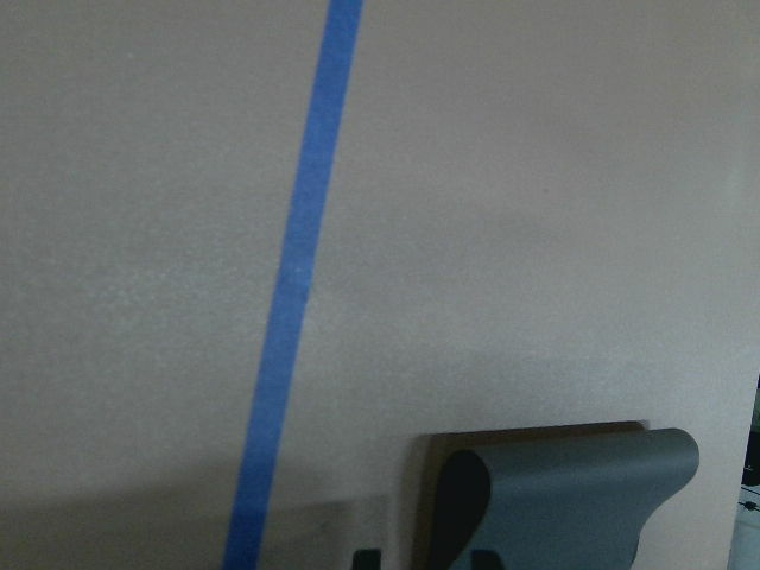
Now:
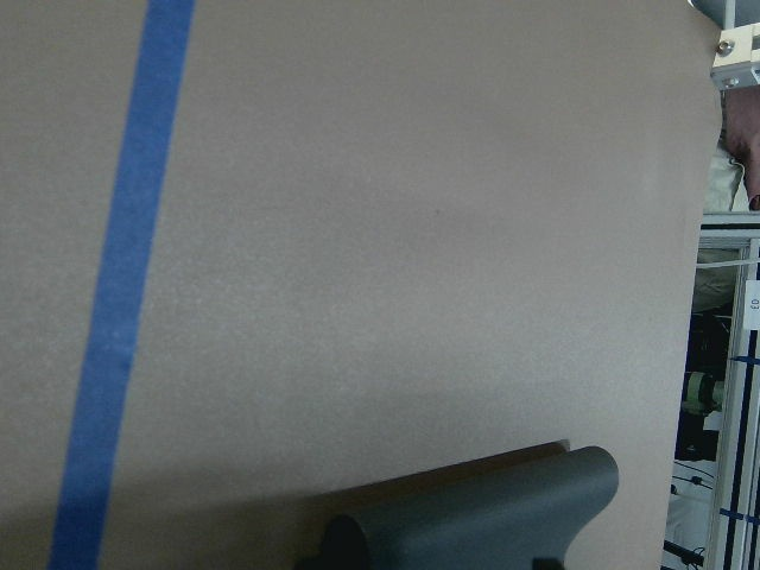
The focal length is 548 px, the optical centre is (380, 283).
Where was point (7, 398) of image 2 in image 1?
[223, 311]
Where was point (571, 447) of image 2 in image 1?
[652, 427]
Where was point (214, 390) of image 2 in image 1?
[364, 326]
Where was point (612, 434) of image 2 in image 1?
[691, 423]
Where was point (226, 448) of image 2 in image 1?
[371, 379]
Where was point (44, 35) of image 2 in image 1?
[261, 21]
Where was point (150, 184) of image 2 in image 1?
[326, 146]
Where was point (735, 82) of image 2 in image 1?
out of view
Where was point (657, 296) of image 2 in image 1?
[734, 291]
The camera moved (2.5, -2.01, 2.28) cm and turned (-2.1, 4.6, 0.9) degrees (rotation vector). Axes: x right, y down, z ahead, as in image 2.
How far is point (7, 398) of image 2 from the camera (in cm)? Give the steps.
Same point in image 1: (223, 311)
Lens distortion: small
Corrected for the turn = (223, 311) rotated by (2.1, -4.6, -0.9) degrees = (175, 294)
Parallax in x = 175 - 7 = 168 px
Pixels from centre = 175 - 380 = -205 px
Depth = (focal length * move right - pixels from centre * move ahead) / parallax = (548 * 2.5 - (-205) * 2.28) / 168 = (1370 - (-467.4)) / 168 = 1837.4 / 168 = 10.9 cm
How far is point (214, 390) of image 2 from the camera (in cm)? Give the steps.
Same point in image 1: (364, 326)
Lens distortion: small
Corrected for the turn = (364, 326) rotated by (2.1, -4.6, -0.9) degrees = (320, 307)
Parallax in x = 320 - 214 = 106 px
Pixels from centre = 320 - 380 = -60 px
Depth = (focal length * move right - pixels from centre * move ahead) / parallax = (548 * 2.5 - (-60) * 2.28) / 106 = (1370 - (-136.8)) / 106 = 1506.8 / 106 = 14.2 cm
